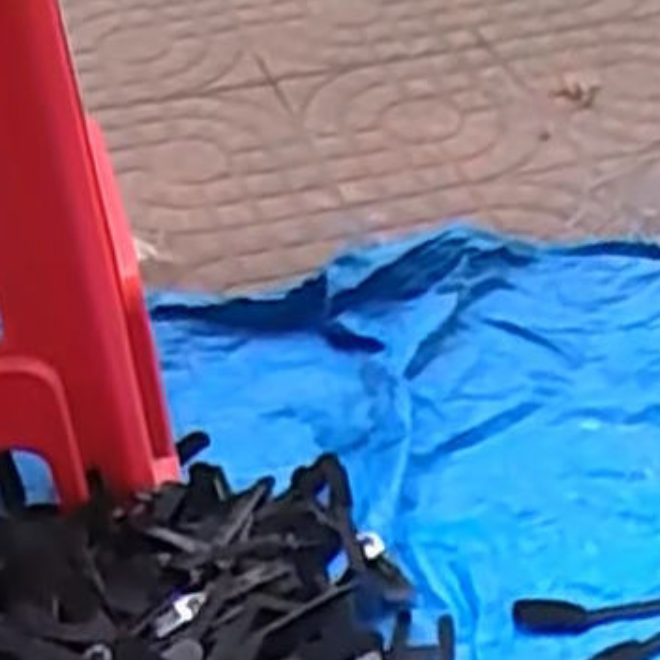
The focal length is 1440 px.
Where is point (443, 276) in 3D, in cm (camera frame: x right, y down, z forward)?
(9.6, -4.6, 124.7)

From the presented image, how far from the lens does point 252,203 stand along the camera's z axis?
1445mm

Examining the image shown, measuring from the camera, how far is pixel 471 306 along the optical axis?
4.108ft

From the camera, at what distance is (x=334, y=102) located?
159.8 centimetres

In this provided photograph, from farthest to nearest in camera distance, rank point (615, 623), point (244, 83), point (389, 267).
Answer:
point (244, 83), point (389, 267), point (615, 623)

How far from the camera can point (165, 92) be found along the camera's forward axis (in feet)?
5.188

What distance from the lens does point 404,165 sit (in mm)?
1513

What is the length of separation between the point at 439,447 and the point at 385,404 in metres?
0.054

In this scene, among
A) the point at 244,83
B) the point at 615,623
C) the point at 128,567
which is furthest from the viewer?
the point at 244,83

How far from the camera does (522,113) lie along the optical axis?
5.222 feet

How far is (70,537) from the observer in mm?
974

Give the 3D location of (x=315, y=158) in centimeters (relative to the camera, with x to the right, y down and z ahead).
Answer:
(-1.5, -18.1, 151.8)

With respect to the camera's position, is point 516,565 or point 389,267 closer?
point 516,565

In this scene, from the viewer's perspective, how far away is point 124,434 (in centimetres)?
103.9

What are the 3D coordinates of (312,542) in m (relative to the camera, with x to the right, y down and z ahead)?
(-0.014, 0.154, 1.047)

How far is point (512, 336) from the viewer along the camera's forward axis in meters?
1.256

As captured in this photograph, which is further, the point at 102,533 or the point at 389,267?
the point at 389,267

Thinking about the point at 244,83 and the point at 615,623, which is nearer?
the point at 615,623

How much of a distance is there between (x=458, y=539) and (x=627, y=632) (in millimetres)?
135

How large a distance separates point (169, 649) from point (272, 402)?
35.6 centimetres

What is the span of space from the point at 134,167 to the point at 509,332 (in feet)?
1.491

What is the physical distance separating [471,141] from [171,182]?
33.1 centimetres

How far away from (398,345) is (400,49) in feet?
2.052
